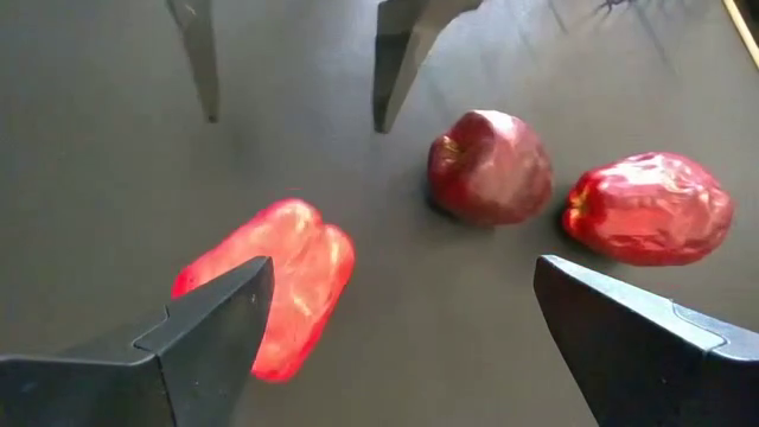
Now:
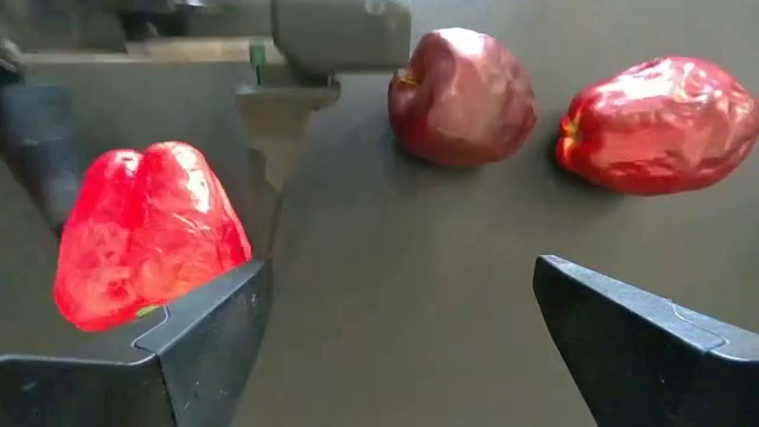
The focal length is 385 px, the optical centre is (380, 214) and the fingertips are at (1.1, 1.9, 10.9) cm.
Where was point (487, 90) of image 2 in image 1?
[518, 164]
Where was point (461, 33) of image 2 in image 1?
[499, 116]
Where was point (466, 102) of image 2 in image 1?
[501, 172]
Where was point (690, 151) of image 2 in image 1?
[677, 232]
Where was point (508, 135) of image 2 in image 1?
[530, 203]
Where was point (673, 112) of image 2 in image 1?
[664, 198]
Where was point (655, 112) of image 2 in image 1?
[650, 197]
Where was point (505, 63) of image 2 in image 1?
[533, 144]
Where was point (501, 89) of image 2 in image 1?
[529, 164]
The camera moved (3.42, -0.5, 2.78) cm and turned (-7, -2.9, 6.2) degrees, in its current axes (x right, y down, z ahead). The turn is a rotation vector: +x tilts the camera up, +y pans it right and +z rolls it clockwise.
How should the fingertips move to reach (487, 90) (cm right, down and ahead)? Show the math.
Match in image 1: (518, 164)
Lens distortion: small
Corrected for the turn = (518, 164) rotated by (7, 2.9, -6.2) degrees = (535, 97)
Shift in x = 535 − 487 = 48 px
Pixels from centre = 535 − 380 = 155 px
Depth = (focal length × move right − pixels from centre × move ahead) ÷ shift = (385 × 3.42 − 155 × 2.78) ÷ 48 = (1316.7 − 430.9) ÷ 48 = 885.8 ÷ 48 = 18.5 cm
Right of the camera = (x − centre x) × depth ÷ focal length = (487 − 380) × 18.5 ÷ 385 = 5.1 cm
Down from the camera = (y − centre y) × depth ÷ focal length = (90 − 214) × 18.5 ÷ 385 = -6.0 cm
Offset = (right, down, depth) − fingertips = (5.1, -6.0, 18.5) − (1.1, 1.9, 10.9) = (4.0, -7.9, 7.6) cm
Would the fingertips close on that exact spot? no
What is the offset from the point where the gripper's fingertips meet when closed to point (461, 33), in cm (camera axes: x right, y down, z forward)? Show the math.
Match in image 1: (499, 116)
Lens distortion: small
Corrected for the turn = (499, 116) rotated by (7, 2.9, -6.2) degrees = (512, 48)
Shift in x = 512 − 461 = 51 px
Pixels from centre = 512 − 380 = 132 px
Depth = (focal length × move right − pixels from centre × move ahead) ÷ shift = (385 × 3.42 − 132 × 2.78) ÷ 51 = (1316.7 − 366.96) ÷ 51 = 949.74 ÷ 51 = 18.6 cm
Right of the camera = (x − centre x) × depth ÷ focal length = (461 − 380) × 18.6 ÷ 385 = 3.9 cm
Down from the camera = (y − centre y) × depth ÷ focal length = (33 − 214) × 18.6 ÷ 385 = -8.7 cm
Offset = (right, down, depth) − fingertips = (3.9, -8.7, 18.6) − (1.1, 1.9, 10.9) = (2.8, -10.6, 7.7) cm
Would the fingertips close on that exact spot? no
